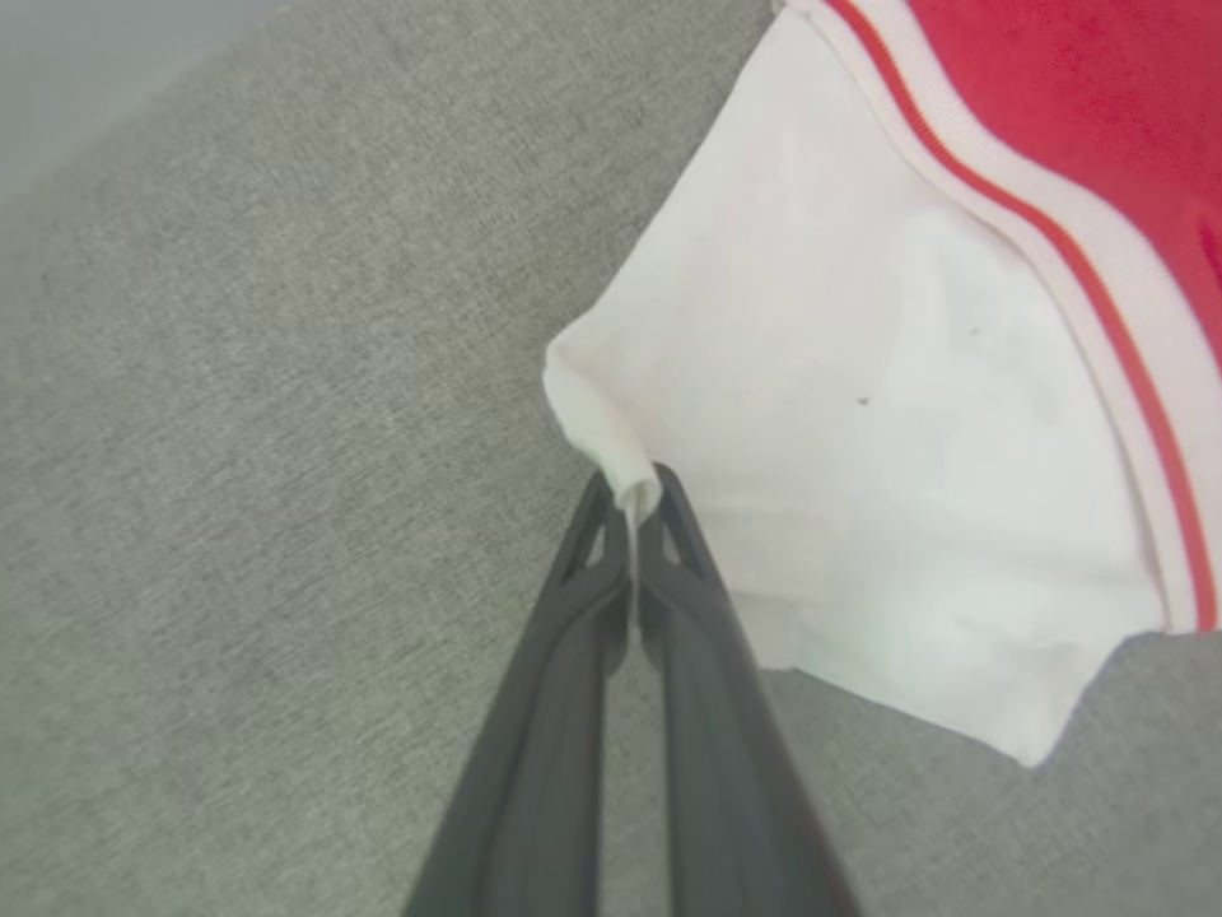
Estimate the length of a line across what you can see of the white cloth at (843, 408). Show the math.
True size ≈ 12.9 cm
Endpoints: (662, 209), (1091, 679)
Size in the image = √((1091 - 662)² + (679 - 209)²) = 636 px
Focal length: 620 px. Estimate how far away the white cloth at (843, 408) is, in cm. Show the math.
Distance = focal length × true size / size in the image = 620 × 12.9 / 636 = 12.6 cm
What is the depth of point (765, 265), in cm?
13.2
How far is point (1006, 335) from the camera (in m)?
0.124
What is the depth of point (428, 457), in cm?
12.7
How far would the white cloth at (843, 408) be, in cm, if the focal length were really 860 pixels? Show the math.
Distance = focal length × true size / size in the image = 860 × 12.9 / 636 = 17.4 cm
